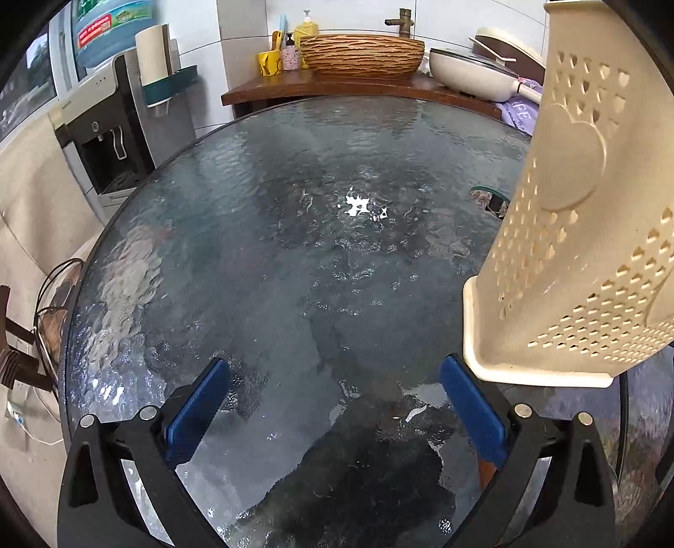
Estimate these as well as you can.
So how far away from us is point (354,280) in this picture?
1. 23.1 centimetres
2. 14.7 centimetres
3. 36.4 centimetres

2. 14.7 centimetres

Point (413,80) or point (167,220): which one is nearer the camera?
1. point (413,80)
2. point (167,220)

2. point (167,220)

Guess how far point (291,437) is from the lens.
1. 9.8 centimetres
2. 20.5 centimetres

1. 9.8 centimetres

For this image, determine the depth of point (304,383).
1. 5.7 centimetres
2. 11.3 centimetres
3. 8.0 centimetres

2. 11.3 centimetres

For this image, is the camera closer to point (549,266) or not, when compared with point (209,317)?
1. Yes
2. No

1. Yes

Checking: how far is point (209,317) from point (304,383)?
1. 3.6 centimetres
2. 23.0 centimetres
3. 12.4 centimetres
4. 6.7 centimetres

4. 6.7 centimetres

